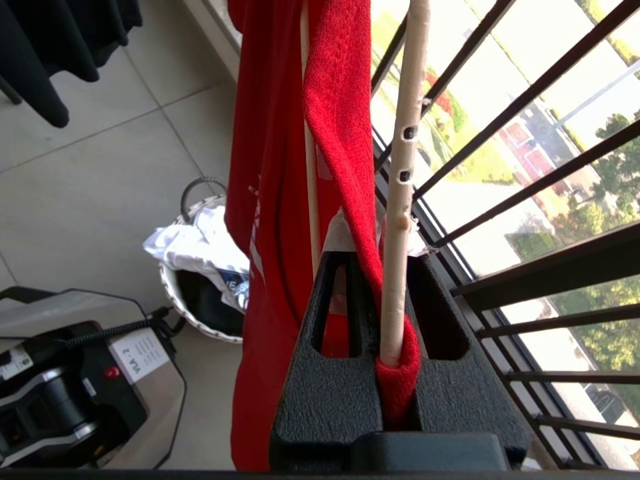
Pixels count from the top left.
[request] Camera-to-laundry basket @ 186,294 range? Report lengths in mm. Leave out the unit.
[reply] 1029
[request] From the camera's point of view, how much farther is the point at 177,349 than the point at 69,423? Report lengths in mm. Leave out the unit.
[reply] 260
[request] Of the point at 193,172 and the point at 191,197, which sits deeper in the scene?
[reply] point at 193,172
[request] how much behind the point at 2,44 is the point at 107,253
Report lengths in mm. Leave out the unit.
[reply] 641
